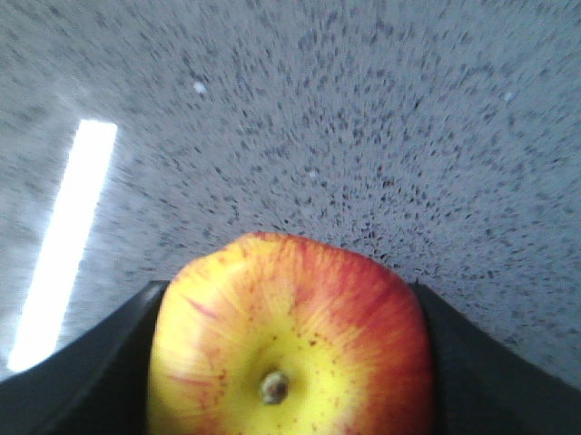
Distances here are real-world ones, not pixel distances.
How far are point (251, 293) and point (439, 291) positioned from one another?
4.54 inches

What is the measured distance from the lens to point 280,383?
0.314 feet

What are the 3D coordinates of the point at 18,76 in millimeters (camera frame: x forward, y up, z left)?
(207, 57, 124)

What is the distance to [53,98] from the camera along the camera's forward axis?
20.5cm

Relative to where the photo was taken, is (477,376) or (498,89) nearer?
(477,376)

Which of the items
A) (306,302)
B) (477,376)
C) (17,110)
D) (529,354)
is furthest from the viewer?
(17,110)

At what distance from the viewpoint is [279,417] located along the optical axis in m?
0.09

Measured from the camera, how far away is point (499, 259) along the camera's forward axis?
190 mm

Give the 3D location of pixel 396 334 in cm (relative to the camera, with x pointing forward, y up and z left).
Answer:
(9.9, -2.9, -2.3)

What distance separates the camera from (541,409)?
6.7cm

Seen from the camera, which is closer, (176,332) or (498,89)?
(176,332)

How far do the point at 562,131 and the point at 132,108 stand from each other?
0.19 meters

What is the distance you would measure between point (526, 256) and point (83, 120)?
0.20 metres

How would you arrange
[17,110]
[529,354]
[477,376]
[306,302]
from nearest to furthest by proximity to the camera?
[477,376] < [306,302] < [529,354] < [17,110]

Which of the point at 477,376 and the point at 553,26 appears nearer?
the point at 477,376

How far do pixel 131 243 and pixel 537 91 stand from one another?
192mm

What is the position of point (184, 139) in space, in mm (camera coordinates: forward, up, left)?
(201, 28, 47)

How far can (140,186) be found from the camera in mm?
197

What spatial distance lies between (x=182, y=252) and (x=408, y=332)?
0.12 m

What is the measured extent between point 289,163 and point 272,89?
0.119 ft

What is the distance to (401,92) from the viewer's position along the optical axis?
8.09 inches

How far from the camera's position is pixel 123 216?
19.5 cm

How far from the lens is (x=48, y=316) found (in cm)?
18.7
